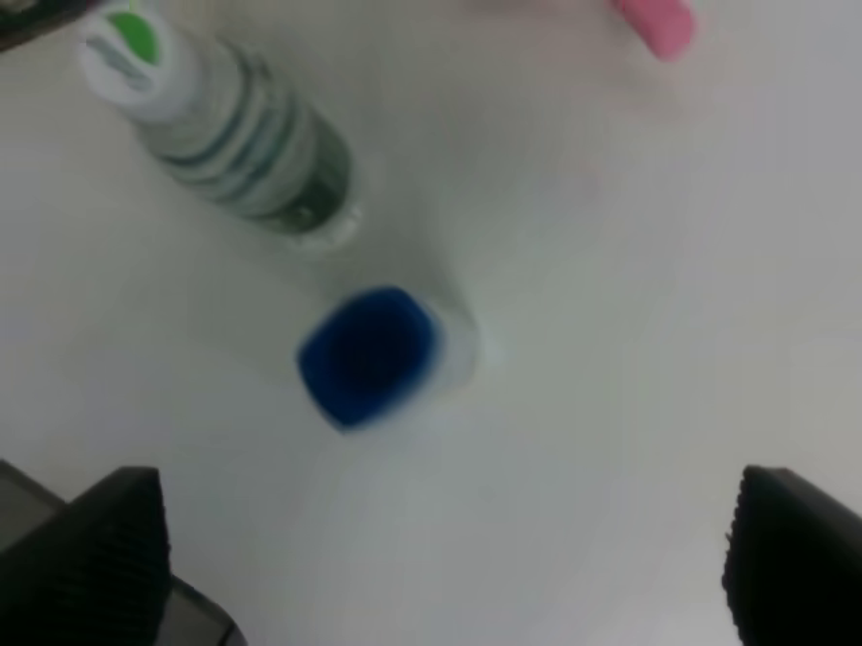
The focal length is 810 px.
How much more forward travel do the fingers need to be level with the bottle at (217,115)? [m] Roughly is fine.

0.18m

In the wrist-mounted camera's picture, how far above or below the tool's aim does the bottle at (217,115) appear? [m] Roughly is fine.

up by 0.04m

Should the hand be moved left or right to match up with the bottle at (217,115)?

left

